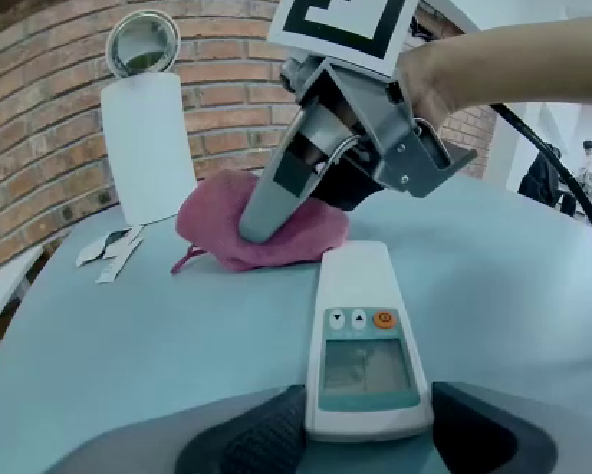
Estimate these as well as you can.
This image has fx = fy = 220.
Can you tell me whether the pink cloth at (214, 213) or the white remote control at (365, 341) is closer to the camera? white remote control
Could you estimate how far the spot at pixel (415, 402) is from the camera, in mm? 62
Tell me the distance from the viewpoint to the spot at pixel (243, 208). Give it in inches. 6.9
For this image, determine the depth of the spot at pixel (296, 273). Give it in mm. 185
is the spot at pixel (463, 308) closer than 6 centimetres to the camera No
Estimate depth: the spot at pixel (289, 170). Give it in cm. 13.5
